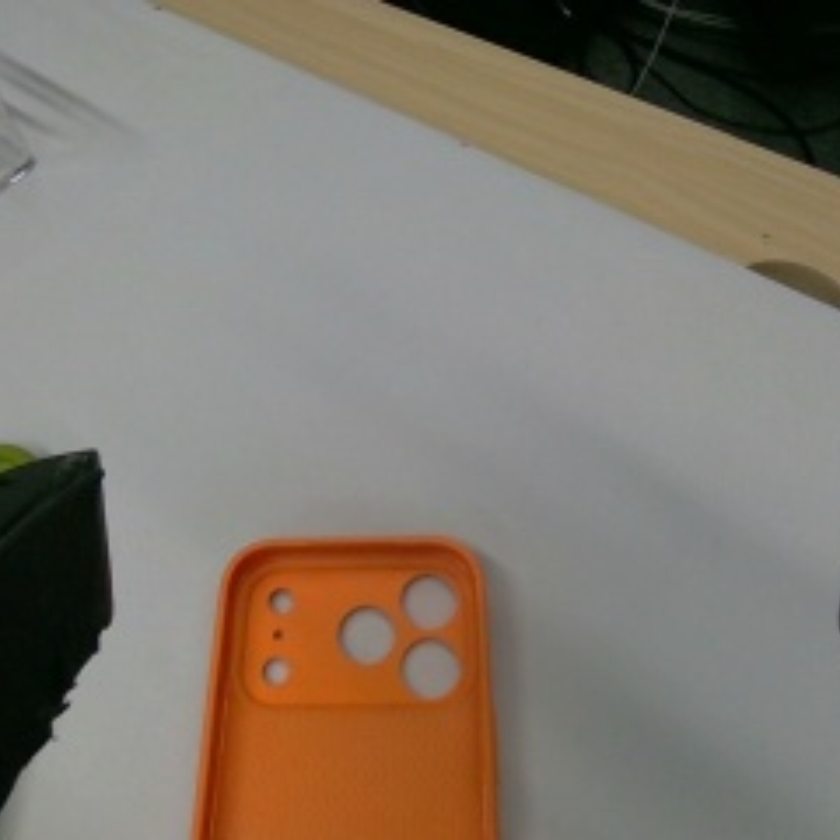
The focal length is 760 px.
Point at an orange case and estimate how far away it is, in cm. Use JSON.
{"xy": [344, 757], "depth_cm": 20.1}
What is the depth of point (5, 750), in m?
0.066
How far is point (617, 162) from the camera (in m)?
0.351
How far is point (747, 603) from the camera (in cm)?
21.7
